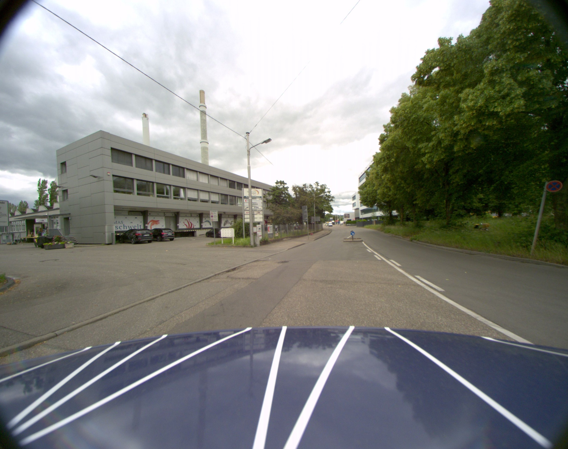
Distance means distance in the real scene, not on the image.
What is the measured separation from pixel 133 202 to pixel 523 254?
33.1 m

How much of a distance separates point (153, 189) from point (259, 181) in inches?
1044

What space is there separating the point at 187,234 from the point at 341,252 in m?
29.2

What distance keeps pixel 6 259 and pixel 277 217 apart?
77.1 ft

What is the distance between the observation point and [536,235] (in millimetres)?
8856

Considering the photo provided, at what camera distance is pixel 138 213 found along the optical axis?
27.8 metres

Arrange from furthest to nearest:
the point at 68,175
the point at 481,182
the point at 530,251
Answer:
the point at 68,175
the point at 481,182
the point at 530,251

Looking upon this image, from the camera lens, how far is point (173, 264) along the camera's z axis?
10.4 metres

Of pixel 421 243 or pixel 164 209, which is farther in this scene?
pixel 164 209

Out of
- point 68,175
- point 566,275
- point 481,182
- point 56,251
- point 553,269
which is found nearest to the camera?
point 566,275

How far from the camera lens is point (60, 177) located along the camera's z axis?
26.5m

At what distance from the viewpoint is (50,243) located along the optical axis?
22256 millimetres

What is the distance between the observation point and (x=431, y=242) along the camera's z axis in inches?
583

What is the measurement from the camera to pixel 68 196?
25.5m

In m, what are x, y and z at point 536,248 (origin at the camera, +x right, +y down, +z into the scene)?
(10.11, 0.87, 8.01)

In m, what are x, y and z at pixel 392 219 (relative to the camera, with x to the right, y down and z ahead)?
(20.52, -1.46, 38.11)

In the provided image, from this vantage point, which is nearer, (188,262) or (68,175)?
(188,262)

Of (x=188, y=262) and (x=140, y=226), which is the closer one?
(x=188, y=262)

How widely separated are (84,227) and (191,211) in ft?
42.9

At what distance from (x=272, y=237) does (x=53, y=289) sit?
15060mm

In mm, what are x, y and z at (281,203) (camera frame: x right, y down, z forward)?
(-577, -3592, 31011)

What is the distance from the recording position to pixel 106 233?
21882 millimetres

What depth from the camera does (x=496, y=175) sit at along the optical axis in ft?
38.4
